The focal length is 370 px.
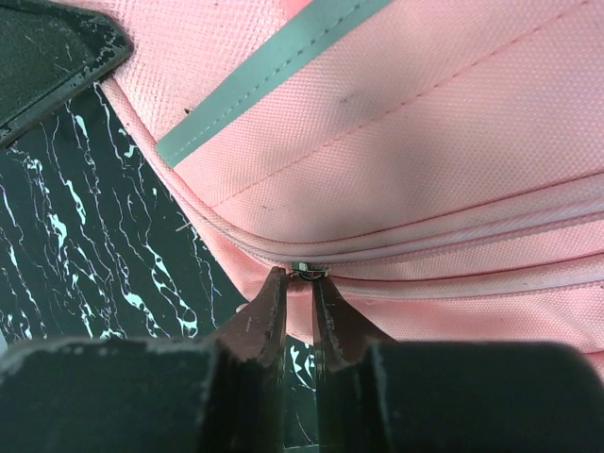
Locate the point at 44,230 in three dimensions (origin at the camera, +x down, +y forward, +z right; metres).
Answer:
(0.000, 0.445, -0.318)

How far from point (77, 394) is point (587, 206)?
97 mm

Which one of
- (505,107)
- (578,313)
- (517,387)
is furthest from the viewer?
(578,313)

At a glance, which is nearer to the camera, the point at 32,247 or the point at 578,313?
the point at 578,313

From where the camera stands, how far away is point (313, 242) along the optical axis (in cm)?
12.0

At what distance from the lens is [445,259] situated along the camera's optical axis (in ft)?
0.347

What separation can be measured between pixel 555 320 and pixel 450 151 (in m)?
0.068

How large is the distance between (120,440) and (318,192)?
8.4 cm

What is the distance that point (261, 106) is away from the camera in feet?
0.327

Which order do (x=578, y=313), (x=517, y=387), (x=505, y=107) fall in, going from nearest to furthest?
(x=517, y=387)
(x=505, y=107)
(x=578, y=313)

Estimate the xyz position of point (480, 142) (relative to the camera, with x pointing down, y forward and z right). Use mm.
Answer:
(-20, 81, 39)

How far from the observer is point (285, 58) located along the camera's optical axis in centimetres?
9.1

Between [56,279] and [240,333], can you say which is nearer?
[240,333]

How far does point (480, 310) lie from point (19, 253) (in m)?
0.566

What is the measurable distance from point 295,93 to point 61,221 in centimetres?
43.4

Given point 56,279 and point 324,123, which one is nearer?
point 324,123

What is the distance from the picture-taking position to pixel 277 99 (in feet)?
0.317

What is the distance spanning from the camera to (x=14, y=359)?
0.033 meters

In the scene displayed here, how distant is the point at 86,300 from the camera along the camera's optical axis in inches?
16.75

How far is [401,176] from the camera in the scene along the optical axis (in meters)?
0.094

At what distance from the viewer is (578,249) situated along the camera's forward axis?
92mm

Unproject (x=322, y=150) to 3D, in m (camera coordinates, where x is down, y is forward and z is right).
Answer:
(-0.022, 0.100, 0.004)

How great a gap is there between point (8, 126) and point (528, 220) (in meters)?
0.144
